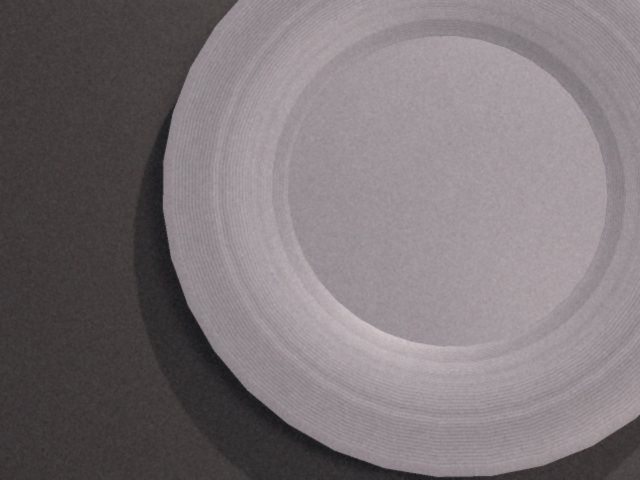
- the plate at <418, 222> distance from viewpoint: 314 millimetres
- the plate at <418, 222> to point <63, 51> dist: 144 millimetres
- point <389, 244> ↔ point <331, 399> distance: 58 millimetres
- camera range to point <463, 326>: 307 millimetres
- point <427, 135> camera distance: 319 millimetres
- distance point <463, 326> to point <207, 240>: 92 millimetres
